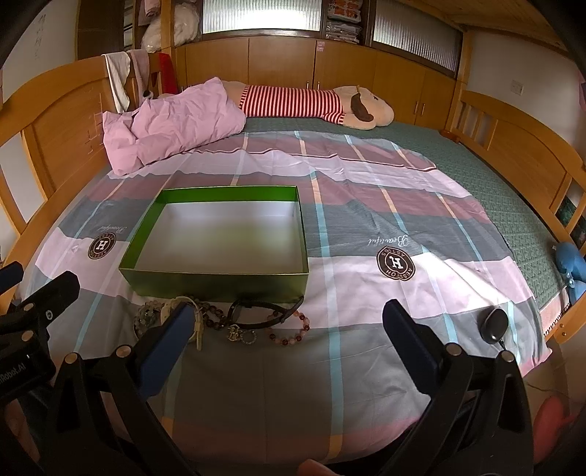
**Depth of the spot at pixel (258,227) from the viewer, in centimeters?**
43.4 centimeters

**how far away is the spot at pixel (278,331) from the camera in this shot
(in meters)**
0.290 meters

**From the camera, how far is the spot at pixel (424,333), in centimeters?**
7.4 centimeters

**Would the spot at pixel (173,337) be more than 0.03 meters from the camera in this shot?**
yes

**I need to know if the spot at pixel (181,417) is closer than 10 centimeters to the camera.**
no

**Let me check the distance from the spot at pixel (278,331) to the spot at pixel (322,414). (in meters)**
0.129 meters

